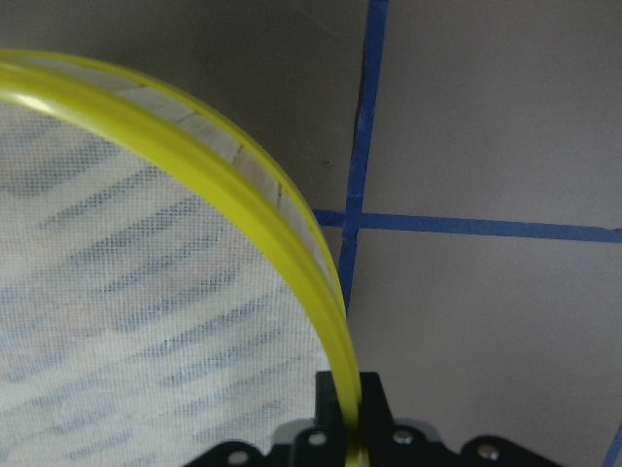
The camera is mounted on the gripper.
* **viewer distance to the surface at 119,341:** 0.160 m
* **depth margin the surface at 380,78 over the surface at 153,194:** 0.103 m
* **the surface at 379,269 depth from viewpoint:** 0.284 m
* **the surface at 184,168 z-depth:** 0.100 m
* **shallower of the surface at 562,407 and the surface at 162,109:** the surface at 162,109
